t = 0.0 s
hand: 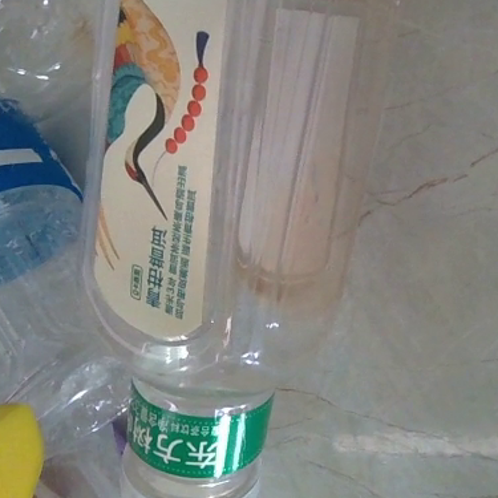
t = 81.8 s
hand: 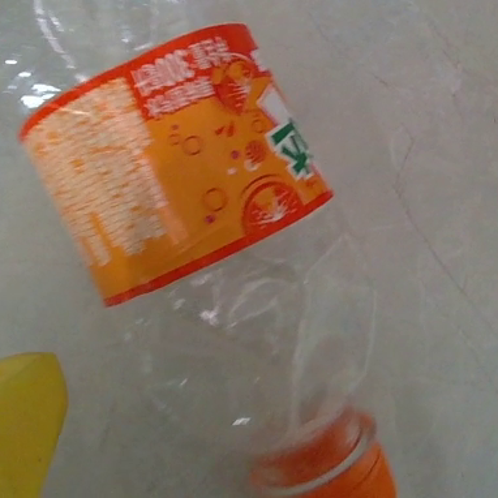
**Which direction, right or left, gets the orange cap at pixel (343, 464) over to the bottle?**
left

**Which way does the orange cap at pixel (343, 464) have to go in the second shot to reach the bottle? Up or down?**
up

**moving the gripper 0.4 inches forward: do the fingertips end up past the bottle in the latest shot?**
nope

